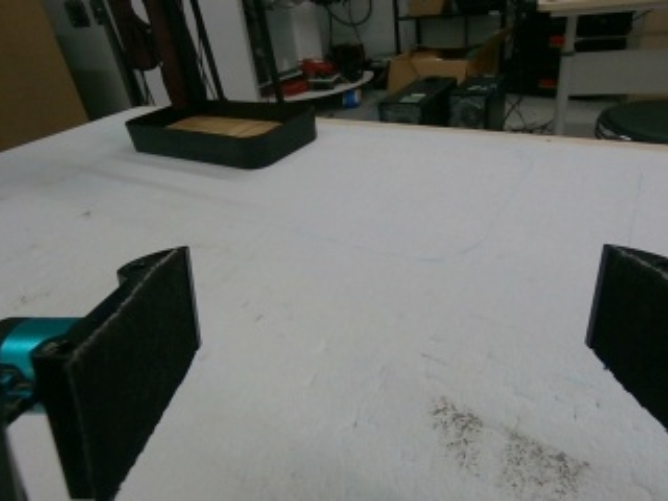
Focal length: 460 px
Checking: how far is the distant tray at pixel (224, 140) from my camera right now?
0.403m from the camera.
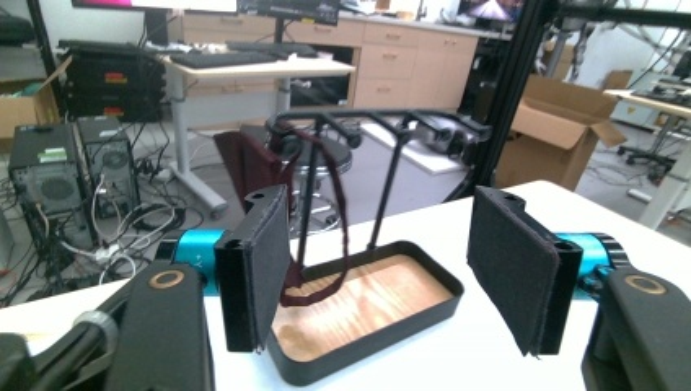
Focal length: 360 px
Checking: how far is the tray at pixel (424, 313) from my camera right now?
0.328m from the camera.
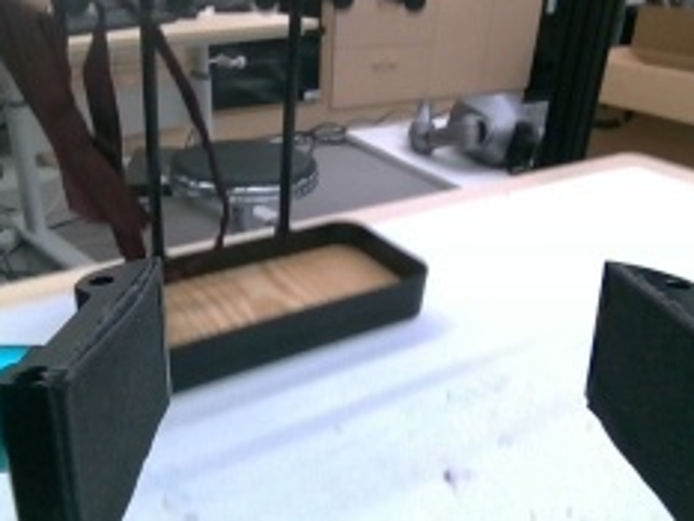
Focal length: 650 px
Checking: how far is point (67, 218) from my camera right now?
2.083m from the camera.
